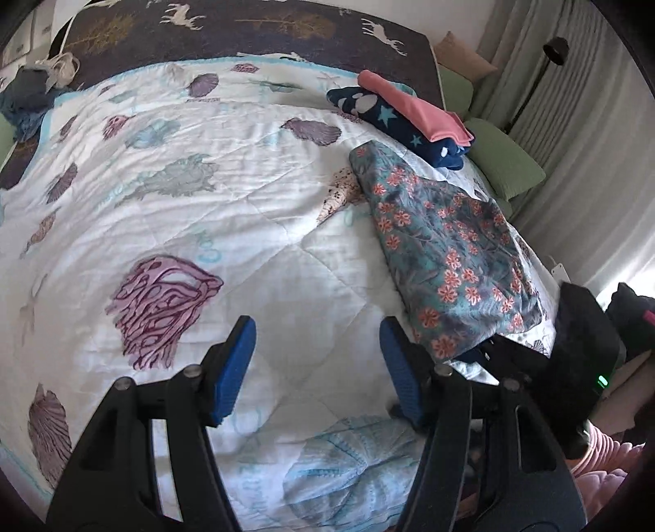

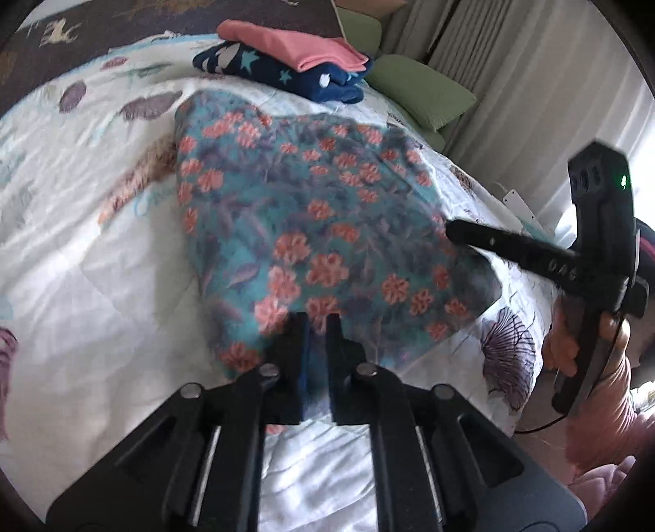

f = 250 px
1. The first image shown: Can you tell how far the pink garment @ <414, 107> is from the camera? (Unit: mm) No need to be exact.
424
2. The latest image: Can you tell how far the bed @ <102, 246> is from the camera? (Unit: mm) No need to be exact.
127
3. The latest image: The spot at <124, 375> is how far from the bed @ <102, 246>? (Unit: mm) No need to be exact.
90
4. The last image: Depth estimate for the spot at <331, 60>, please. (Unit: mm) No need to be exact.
315
